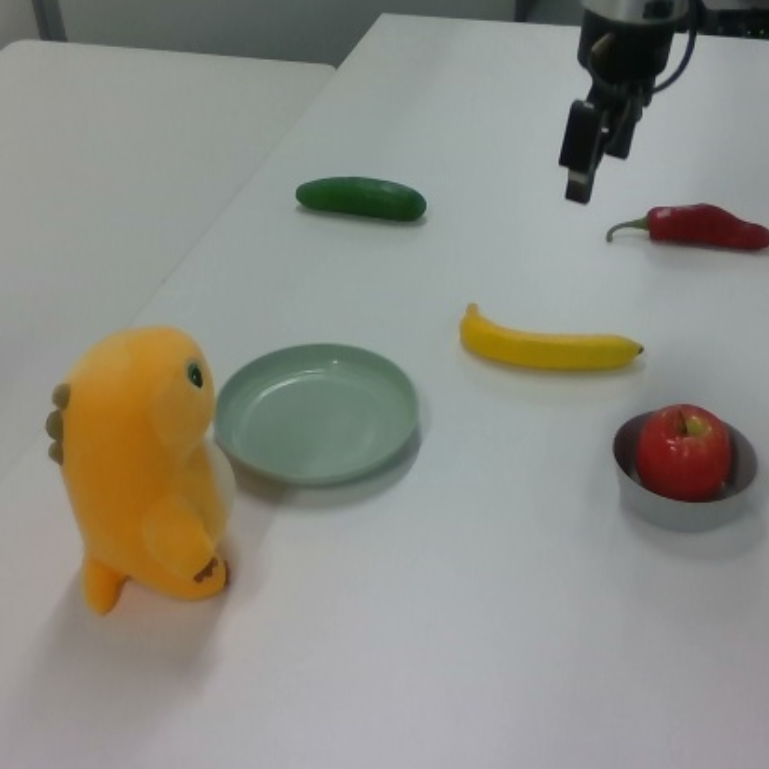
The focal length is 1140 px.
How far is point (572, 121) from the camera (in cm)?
94.9
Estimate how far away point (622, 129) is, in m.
1.05
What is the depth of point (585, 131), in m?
0.95
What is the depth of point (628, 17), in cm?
90.2
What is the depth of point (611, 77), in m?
0.94
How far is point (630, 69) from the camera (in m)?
0.94
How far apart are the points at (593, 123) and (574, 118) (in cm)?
1.7
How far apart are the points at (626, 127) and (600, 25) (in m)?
0.15
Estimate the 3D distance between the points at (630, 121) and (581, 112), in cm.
12.7
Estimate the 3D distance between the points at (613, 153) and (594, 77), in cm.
13.9
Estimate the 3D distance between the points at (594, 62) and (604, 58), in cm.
1.0
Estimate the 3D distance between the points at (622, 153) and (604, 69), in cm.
14.5
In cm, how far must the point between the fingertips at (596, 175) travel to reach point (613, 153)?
4.4
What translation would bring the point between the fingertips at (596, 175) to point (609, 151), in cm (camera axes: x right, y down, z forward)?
1.9, -2.7, 2.9
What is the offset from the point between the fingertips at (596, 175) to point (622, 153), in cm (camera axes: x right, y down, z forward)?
3.0, -2.4, 2.2
